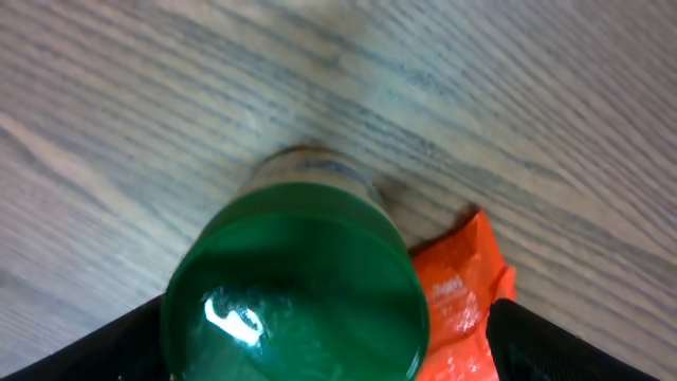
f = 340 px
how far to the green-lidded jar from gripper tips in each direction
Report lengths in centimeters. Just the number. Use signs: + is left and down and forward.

[0.9, -1.6, -1.2]

